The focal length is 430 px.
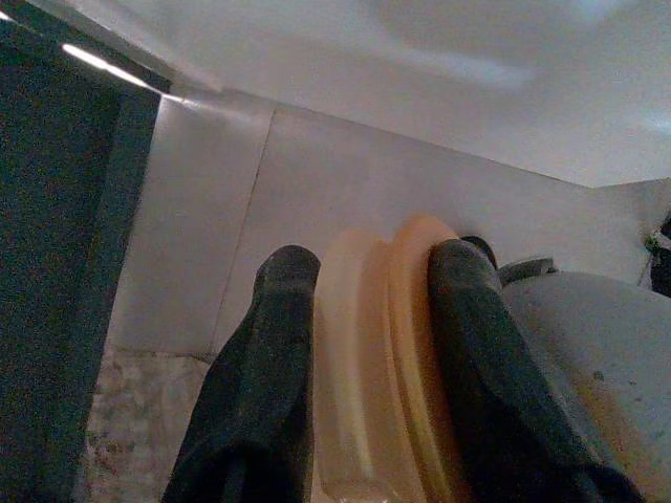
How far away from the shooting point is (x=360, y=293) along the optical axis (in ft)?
0.252

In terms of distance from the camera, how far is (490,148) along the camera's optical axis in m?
0.519

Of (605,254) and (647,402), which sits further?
(605,254)

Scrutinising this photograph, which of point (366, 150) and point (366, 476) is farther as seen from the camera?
point (366, 150)

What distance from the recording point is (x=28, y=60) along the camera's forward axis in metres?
0.467

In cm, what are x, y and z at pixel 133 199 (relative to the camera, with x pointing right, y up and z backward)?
(-32.7, 7.9, -67.6)

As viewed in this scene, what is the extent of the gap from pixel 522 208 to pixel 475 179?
3.02 inches

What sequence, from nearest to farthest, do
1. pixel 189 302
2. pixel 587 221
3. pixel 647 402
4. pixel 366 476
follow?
pixel 366 476
pixel 647 402
pixel 587 221
pixel 189 302

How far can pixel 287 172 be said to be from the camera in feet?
2.128

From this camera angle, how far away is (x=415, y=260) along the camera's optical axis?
0.284ft

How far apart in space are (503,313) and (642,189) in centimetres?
64.5

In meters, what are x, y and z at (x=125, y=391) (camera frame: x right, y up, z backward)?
(-0.364, -0.242, -0.721)

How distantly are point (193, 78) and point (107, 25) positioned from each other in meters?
0.162

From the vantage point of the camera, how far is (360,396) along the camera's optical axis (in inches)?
2.58

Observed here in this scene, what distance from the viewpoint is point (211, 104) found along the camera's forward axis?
656 millimetres

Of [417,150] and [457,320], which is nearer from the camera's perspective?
[457,320]

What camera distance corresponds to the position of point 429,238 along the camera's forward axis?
0.095 meters

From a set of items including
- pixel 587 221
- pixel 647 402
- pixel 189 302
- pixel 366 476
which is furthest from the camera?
pixel 189 302

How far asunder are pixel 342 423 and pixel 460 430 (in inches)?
0.71

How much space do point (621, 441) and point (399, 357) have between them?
47 millimetres

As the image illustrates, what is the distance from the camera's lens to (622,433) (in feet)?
0.260

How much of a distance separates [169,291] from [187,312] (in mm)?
45

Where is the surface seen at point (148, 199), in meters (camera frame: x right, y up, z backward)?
(-0.308, 0.080, -0.685)
